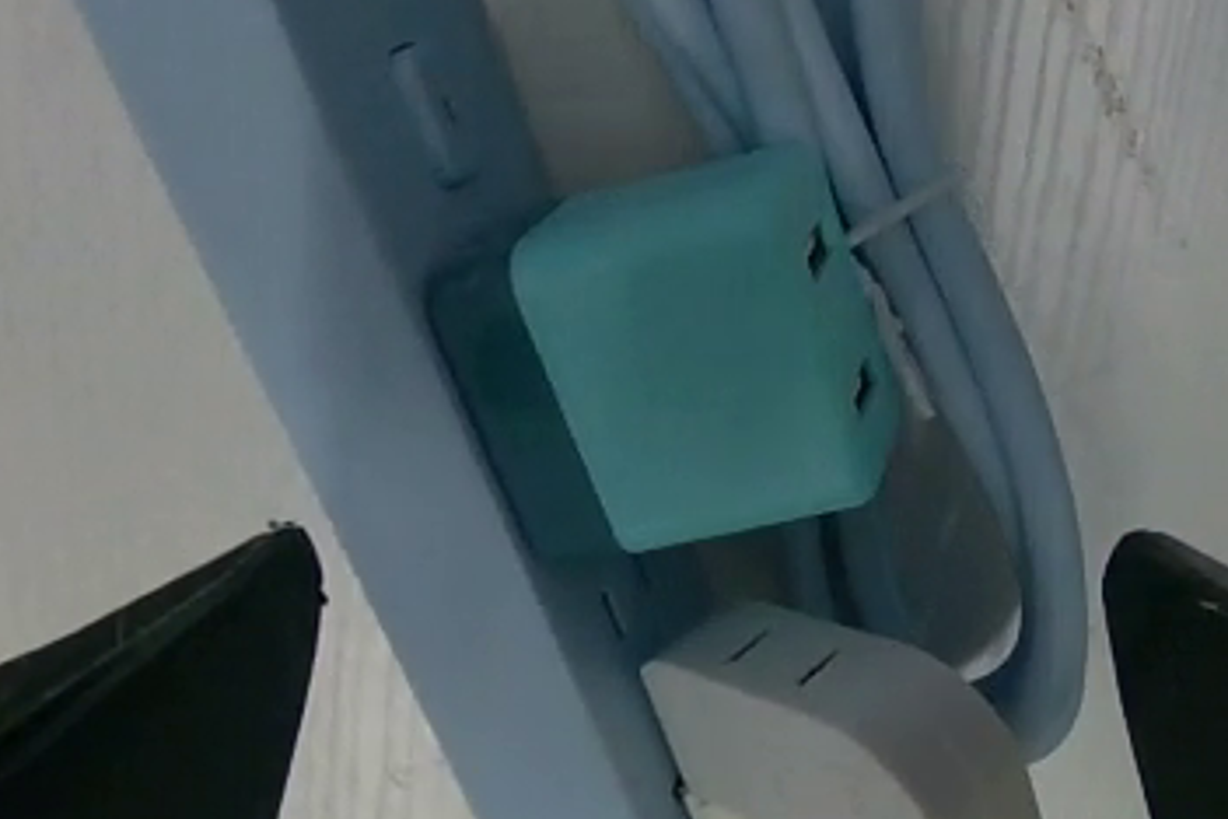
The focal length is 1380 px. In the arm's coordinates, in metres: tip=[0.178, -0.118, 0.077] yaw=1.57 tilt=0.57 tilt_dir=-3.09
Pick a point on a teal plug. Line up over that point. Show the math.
Teal plug: pixel (690, 302)
Spot straight below the gripper: (714, 539)
Error right in the picture ≈ -0.003 m
Error up in the picture ≈ 0.028 m
Picture right, in the arm's axes = (cos(yaw), sin(yaw)) = (cos(1.57), sin(1.57)) = (0.001, 1.000)
Picture up, in the arm's axes = (-sin(yaw), cos(yaw)) = (-1.000, 0.001)
Move = error right * picture right + error up * picture up = -0.003 * (0.001, 1.000) + 0.028 * (-1.000, 0.001) = (-0.028, -0.003) m
New position = tip + move = (0.178, -0.118) + (-0.028, -0.003) = (0.150, -0.121) m
Length of the move = sqrt((-0.028)^2 + (-0.003)^2) = 0.028 m
Lined up to begin with (within 0.02 m)? 0.028 >= 0.02, so no
